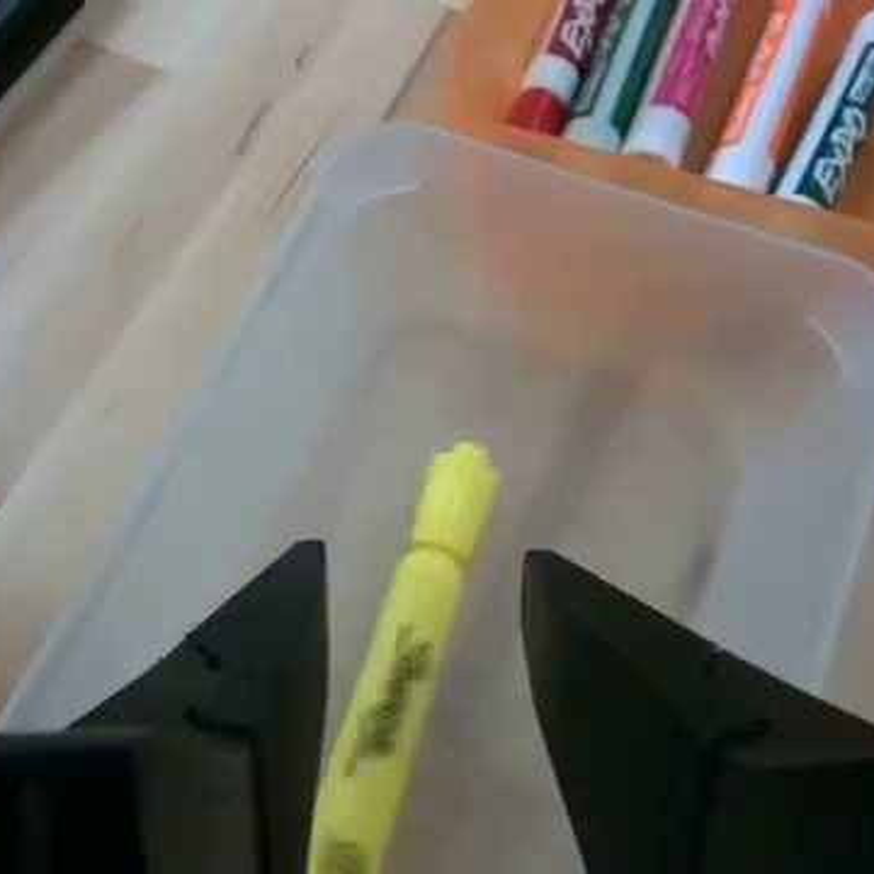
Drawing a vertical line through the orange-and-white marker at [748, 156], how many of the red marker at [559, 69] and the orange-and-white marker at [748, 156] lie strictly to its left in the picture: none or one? one
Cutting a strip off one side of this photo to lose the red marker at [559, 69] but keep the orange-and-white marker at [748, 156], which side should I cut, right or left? left
